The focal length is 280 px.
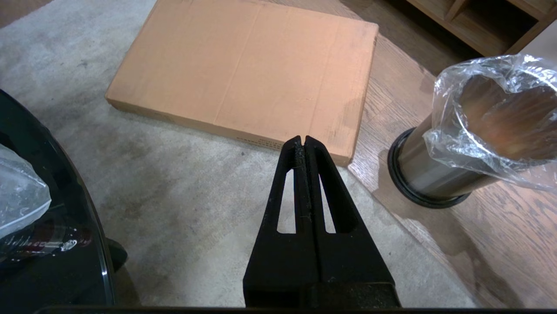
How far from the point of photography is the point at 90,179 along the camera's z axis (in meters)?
0.784

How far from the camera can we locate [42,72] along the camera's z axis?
3.025 feet

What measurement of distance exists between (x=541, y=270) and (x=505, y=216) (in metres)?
0.136

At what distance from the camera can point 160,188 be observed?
30.37 inches

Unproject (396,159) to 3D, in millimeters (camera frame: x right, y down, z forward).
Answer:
(317, -9, 756)

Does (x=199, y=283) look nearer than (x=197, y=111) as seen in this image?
Yes

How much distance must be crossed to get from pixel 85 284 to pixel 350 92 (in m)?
0.712

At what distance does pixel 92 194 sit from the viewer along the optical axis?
77.2cm

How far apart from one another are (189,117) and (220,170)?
16.3cm

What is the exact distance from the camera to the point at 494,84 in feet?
1.667

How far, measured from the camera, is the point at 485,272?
0.677 m

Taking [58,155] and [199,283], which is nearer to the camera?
[58,155]

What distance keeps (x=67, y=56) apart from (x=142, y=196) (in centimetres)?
59.1

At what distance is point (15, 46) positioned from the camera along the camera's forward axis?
0.966m

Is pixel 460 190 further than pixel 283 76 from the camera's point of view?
No

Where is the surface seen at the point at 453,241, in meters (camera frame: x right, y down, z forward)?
(0.439, 0.197, 0.705)

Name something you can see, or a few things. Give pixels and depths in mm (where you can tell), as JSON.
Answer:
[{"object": "dark round glass table", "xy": [52, 227]}, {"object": "lined steel bin", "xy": [435, 174], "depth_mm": 617}]

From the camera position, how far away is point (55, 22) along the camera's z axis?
3.269ft
